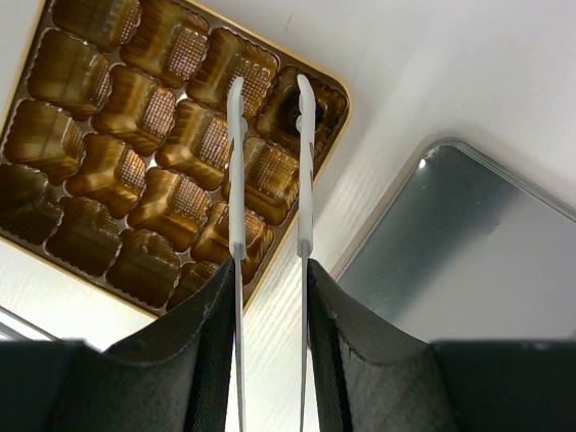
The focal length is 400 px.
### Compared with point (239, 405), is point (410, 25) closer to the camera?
yes

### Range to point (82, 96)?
That's 23.9 cm.

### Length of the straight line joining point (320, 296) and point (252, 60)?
About 17.2 cm apart.

